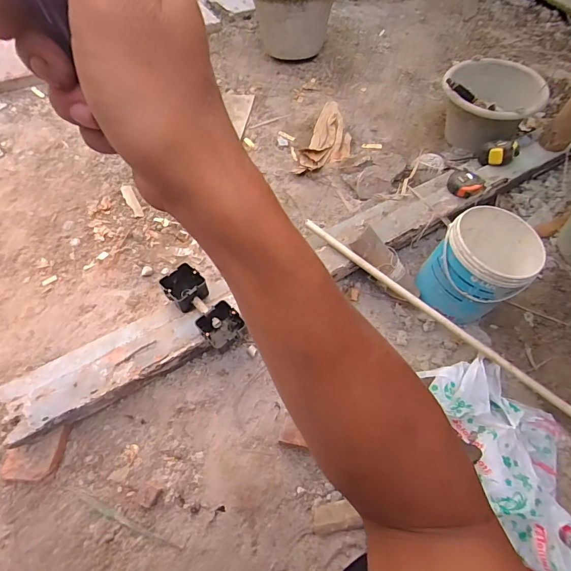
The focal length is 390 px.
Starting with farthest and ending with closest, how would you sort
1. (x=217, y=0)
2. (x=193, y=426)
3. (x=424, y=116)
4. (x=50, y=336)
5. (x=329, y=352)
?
(x=217, y=0), (x=424, y=116), (x=50, y=336), (x=193, y=426), (x=329, y=352)

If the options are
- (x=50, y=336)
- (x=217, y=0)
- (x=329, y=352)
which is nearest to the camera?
(x=329, y=352)

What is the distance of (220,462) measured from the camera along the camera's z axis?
0.65 metres

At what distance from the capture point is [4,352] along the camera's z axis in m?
0.76

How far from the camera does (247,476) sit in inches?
24.64

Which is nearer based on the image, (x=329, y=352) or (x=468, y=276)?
(x=329, y=352)

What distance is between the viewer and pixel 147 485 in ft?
2.05

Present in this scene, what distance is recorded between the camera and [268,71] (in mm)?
1317

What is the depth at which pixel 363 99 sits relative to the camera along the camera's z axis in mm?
1208

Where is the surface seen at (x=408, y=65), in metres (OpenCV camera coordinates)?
(0.428, -0.765, 1.342)

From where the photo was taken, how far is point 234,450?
0.65 meters

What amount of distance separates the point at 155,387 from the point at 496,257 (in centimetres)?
73.1

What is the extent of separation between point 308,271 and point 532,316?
856 mm

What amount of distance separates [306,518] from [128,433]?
0.34 meters

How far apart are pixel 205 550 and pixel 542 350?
724mm

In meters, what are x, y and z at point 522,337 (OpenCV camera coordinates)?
(0.490, 0.107, 0.798)

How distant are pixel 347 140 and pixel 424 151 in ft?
0.72

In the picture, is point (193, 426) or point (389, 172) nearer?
point (193, 426)

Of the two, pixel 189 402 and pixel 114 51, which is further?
pixel 189 402

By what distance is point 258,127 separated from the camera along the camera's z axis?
1150mm

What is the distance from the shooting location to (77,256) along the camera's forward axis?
88.9cm

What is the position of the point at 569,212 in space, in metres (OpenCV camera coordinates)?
(0.738, -0.189, 1.004)
